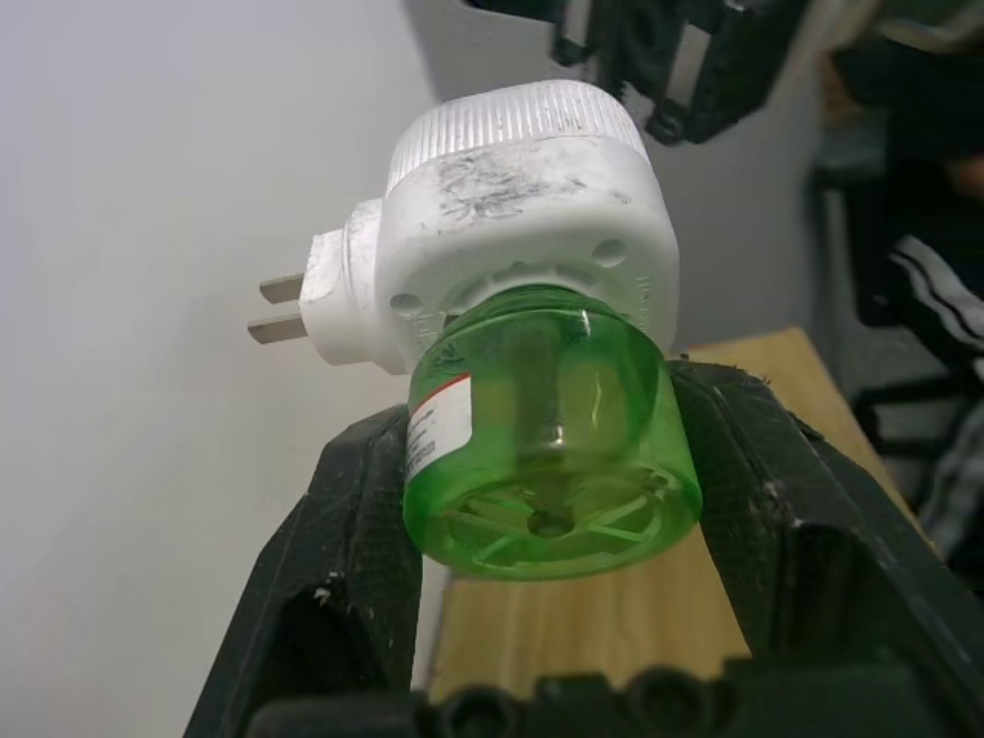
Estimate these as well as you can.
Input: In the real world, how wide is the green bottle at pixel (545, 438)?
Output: 3.6 centimetres
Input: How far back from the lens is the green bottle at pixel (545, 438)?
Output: 6.9 centimetres
